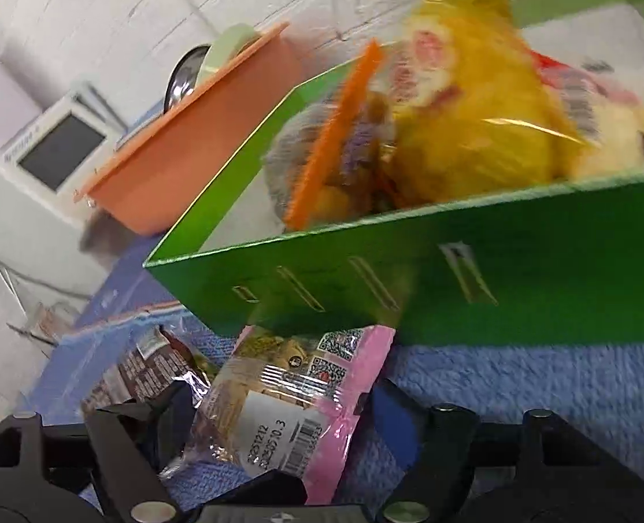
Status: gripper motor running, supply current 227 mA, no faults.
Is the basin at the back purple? No, it's orange.
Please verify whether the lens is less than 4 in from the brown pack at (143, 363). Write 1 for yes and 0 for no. 0
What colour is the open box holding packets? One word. Green
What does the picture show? A tilted view of a gripper near packaged snacks on a blue cloth, with an open box of packets and a basin behind them.
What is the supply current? 227 mA
